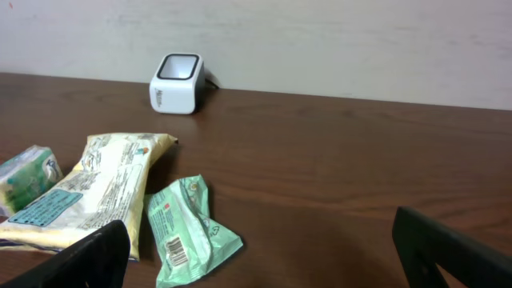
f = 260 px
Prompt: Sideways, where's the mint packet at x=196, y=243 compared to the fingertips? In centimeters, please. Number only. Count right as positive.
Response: -5.1

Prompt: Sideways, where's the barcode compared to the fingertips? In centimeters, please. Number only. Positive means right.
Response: -7.0

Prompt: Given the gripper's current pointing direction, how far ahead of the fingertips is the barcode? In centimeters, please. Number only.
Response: 9.5

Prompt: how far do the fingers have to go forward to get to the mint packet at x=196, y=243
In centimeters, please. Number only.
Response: 9.9

